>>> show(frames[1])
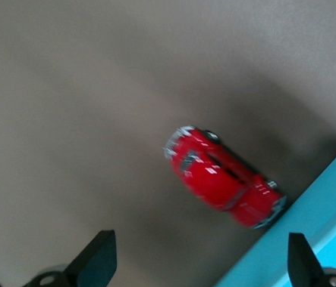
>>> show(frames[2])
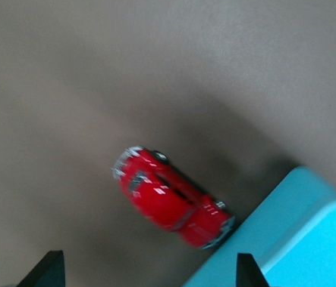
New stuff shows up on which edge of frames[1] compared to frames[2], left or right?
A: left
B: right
A

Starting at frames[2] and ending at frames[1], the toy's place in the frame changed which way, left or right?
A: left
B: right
B

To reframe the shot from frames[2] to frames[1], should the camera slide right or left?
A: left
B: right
A

